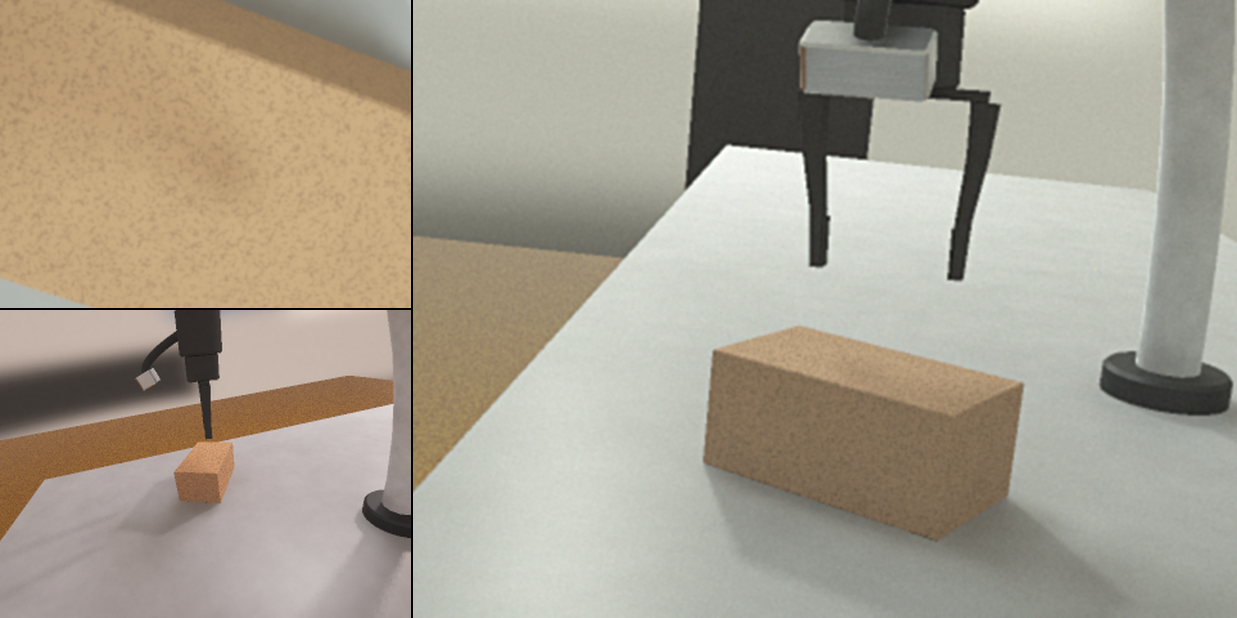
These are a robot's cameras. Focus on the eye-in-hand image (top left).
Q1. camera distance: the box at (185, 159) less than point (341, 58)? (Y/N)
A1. Y.

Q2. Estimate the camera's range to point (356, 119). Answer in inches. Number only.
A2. 6.0

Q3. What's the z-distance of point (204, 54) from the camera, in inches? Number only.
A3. 5.7

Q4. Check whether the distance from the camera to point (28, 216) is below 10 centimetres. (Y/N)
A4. N.

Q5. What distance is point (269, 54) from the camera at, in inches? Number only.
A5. 6.0

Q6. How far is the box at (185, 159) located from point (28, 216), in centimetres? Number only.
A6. 4.4

